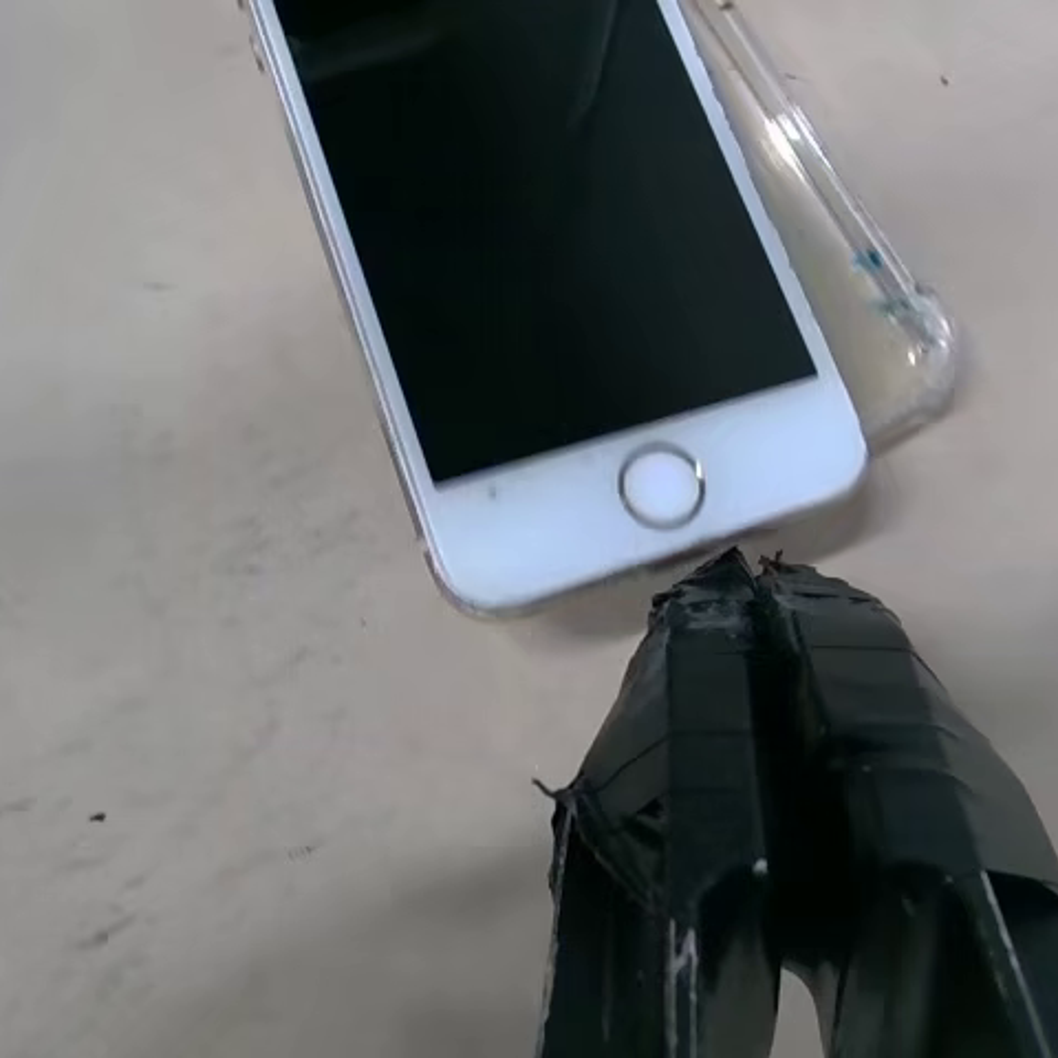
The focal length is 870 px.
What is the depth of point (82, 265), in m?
0.120
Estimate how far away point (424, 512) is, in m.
0.105
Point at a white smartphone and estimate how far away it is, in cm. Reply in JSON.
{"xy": [543, 430], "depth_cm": 10.8}
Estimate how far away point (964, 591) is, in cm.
12.5
